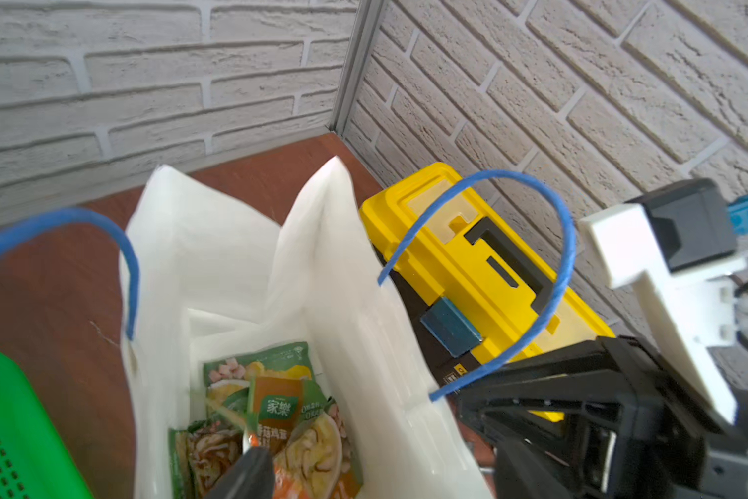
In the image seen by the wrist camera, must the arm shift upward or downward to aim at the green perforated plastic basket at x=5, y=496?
down
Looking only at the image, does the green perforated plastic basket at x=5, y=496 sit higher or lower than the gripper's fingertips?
lower
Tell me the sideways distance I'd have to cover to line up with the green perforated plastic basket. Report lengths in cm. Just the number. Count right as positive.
-31.2
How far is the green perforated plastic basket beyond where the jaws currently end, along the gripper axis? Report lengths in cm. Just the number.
9.8
